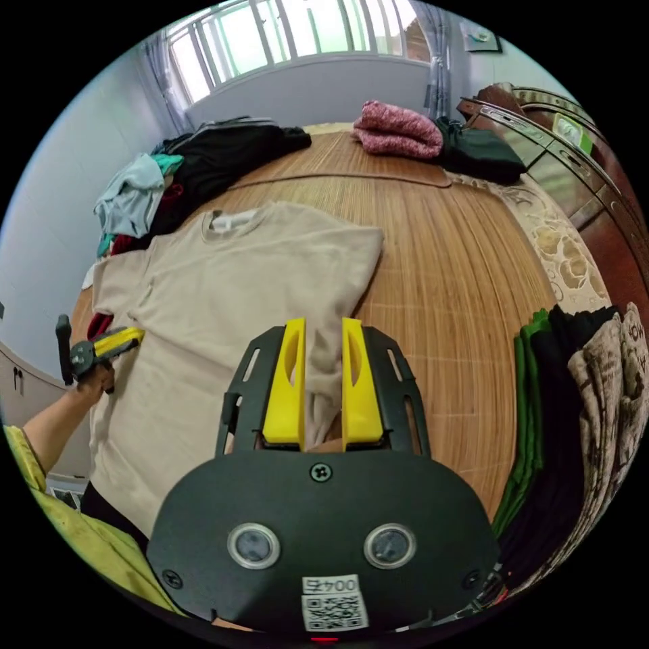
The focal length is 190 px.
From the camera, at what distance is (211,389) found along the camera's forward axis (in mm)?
268

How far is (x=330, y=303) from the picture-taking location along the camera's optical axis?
27.4 centimetres

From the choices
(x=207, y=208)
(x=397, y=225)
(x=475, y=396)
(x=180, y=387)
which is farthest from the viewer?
(x=207, y=208)

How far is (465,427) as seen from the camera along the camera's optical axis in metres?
0.205

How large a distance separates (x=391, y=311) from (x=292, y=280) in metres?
0.174

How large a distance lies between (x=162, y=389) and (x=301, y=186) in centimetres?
64.5

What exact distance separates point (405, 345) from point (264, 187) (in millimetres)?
656

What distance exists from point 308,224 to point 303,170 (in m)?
0.379

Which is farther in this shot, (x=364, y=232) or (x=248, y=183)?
(x=248, y=183)

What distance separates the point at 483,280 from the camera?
0.953 feet

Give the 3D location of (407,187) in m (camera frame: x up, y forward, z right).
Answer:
(0.420, 0.434, 0.253)

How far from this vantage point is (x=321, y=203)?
43.2 centimetres

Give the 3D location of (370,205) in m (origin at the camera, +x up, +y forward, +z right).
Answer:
(0.314, 0.410, 0.120)

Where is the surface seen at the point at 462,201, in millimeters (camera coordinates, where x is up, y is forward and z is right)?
(386, 396, 423)

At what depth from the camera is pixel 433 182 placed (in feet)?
1.436

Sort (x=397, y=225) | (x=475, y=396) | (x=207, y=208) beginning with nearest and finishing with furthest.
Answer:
(x=475, y=396) → (x=397, y=225) → (x=207, y=208)

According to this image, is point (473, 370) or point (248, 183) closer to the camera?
point (473, 370)

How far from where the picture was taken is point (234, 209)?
494 millimetres

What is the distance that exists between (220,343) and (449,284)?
42.4cm

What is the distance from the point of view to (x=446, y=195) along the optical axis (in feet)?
1.343

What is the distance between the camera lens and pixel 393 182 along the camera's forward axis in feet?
1.471

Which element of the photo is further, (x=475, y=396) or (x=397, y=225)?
(x=397, y=225)

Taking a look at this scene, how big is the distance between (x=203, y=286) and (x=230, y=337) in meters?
0.164
